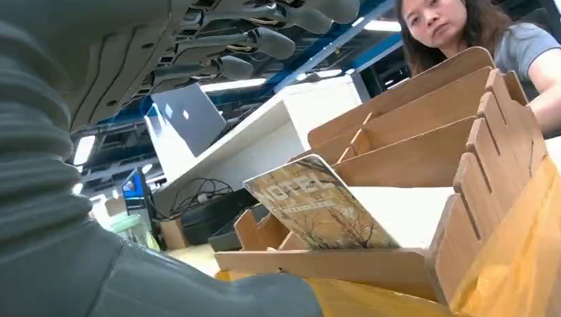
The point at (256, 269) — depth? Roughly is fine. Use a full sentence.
Seen from the camera, the point at (256, 269) lies at a depth of 20 centimeters.
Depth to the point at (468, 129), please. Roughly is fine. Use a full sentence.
Relative to the camera, the point at (468, 129) sits at a depth of 15 centimeters.
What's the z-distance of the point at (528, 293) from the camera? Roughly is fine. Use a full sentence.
The estimated depth of the point at (528, 293) from the camera is 12 centimeters.
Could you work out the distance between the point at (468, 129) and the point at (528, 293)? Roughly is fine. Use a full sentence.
The segment joining the point at (468, 129) and the point at (528, 293) has a length of 8 centimeters.
